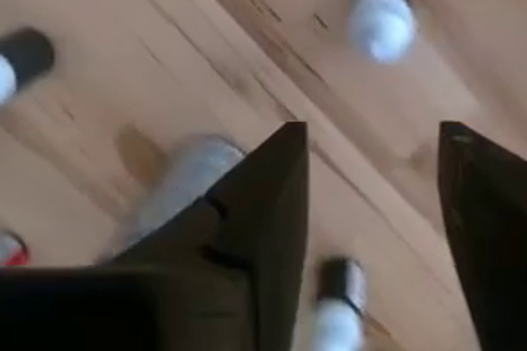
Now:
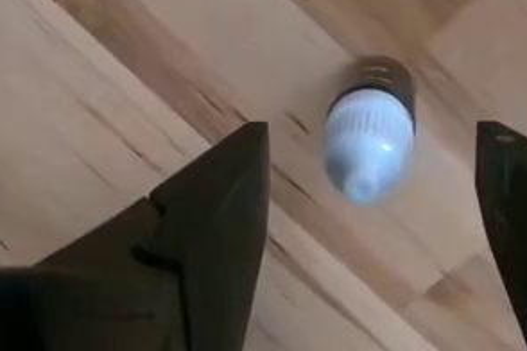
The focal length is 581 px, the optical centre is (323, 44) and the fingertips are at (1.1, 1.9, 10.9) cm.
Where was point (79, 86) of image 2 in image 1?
out of view
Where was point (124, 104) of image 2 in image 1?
out of view
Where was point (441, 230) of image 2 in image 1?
[421, 109]
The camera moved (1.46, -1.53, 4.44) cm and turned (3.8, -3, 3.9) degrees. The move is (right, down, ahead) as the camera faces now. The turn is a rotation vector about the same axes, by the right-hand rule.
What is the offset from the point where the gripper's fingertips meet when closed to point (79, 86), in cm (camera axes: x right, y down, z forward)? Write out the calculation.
Match in image 1: out of view, so can't triangulate
Estimated depth ≈ 15.5 cm
Right of the camera = (x - centre x) · depth / focal length = (79 - 323) · 15.5 / 581 = -6.5 cm
Down from the camera = (y - centre y) · depth / focal length = (86 - 44) · 15.5 / 581 = 1.1 cm
Offset = (right, down, depth) - fingertips = (-6.5, 1.1, 15.5) - (1.1, 1.9, 10.9) = (-7.6, -0.8, 4.6) cm
Between the fingers? no
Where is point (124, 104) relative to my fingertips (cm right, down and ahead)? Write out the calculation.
Match in image 1: out of view, so can't triangulate
Estimated depth ≈ 15.4 cm
Right of the camera = (x - centre x) · depth / focal length = (124 - 323) · 15.4 / 581 = -5.3 cm
Down from the camera = (y - centre y) · depth / focal length = (104 - 44) · 15.4 / 581 = 1.6 cm
Offset = (right, down, depth) - fingertips = (-5.3, 1.6, 15.4) - (1.1, 1.9, 10.9) = (-6.4, -0.3, 4.5) cm
Between the fingers? no
